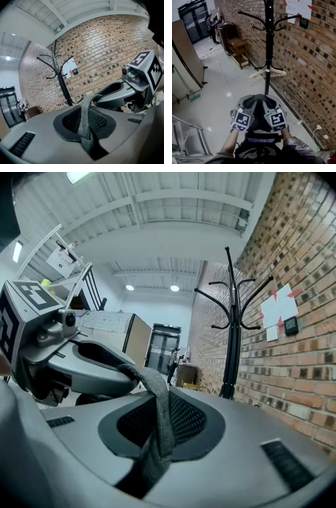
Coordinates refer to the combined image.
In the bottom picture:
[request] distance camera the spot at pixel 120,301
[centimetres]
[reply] 643.0cm.
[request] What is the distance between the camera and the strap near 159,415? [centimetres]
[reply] 9.5cm.
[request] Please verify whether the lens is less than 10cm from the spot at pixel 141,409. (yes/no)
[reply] Yes.
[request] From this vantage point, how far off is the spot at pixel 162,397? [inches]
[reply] 3.9in.
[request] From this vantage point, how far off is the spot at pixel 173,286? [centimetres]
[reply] 563.7cm.
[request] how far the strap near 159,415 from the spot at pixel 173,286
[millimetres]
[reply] 6497mm.
